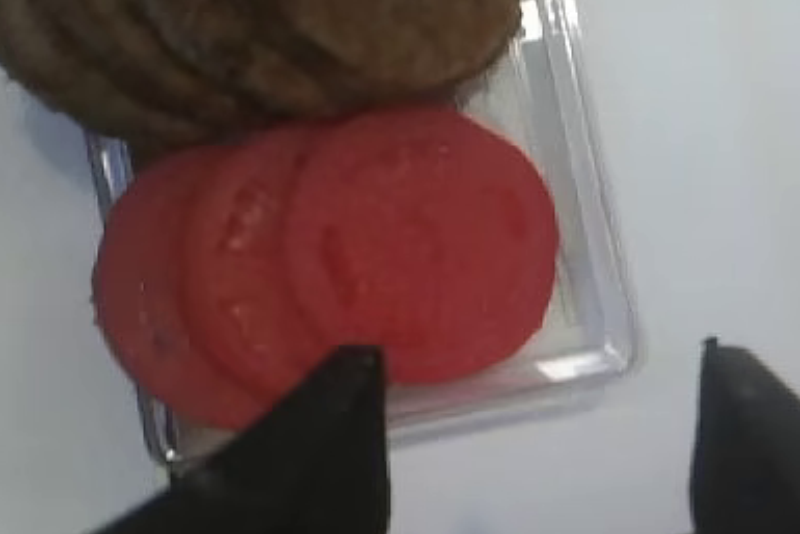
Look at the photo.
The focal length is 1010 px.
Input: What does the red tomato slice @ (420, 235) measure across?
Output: The red tomato slice @ (420, 235) is approximately 8.0 cm in width.
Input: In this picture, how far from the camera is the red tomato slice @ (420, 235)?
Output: The red tomato slice @ (420, 235) appears at a camera distance of 28.6 cm.
